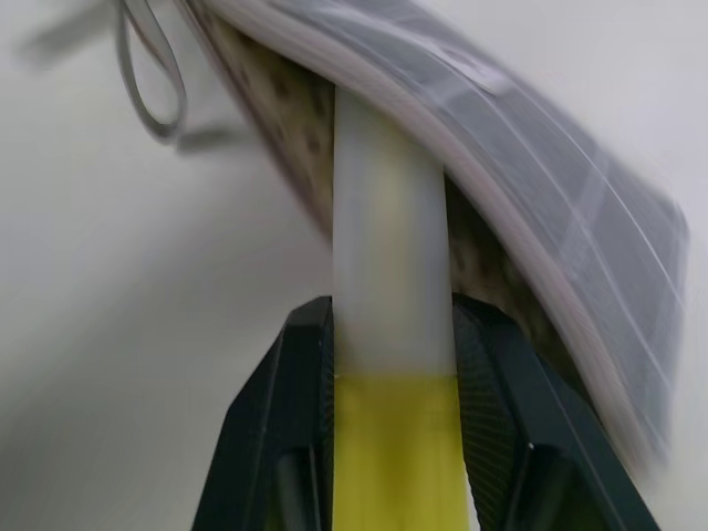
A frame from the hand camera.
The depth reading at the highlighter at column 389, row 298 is 0.087 m.
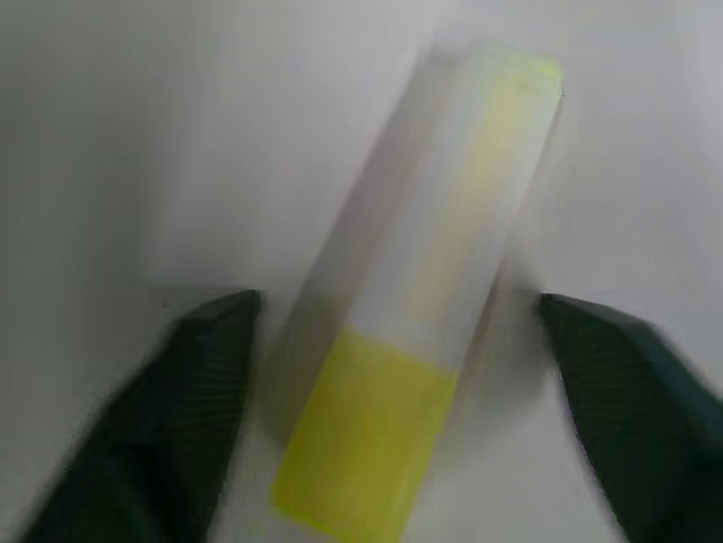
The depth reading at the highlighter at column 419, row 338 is 0.084 m.
